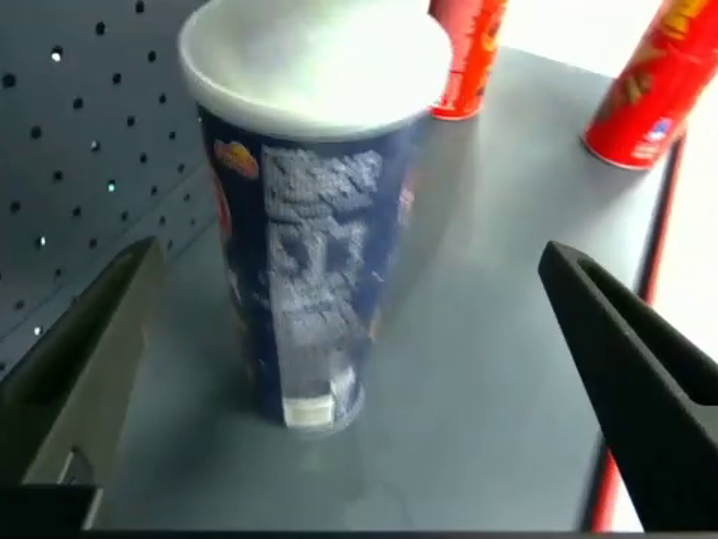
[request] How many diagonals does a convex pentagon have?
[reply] Five diagonals.
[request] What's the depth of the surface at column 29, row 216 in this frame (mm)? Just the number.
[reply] 228
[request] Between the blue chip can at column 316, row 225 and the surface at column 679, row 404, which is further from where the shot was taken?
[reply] blue chip can at column 316, row 225
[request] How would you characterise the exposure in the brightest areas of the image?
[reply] Overexposed and washed out.
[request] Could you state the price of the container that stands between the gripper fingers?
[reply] Its price cannot be determined from the photograph.
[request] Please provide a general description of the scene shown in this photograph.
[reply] A dark blue cylindrical container with a white lid stands on a grey shelf between two dark gripper fingers. Two red cylindrical containers stand further back, and a perforated panel rises on the left side.
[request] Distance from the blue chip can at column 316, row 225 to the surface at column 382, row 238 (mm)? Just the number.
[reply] 30
